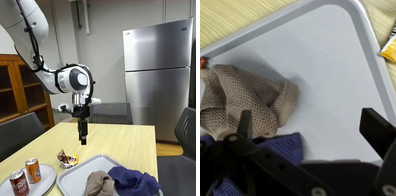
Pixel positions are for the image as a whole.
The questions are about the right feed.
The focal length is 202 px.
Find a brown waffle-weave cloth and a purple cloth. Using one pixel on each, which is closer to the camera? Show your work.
Brown waffle-weave cloth: pixel (244, 93), depth ≈ 29.1 cm
Purple cloth: pixel (288, 147), depth ≈ 35.3 cm
Depths: 29.1 < 35.3
Answer: brown waffle-weave cloth
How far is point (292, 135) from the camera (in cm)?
36.0
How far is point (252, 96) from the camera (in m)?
0.291
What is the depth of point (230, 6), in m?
0.350
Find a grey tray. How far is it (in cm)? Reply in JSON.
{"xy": [324, 66], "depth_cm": 32.6}
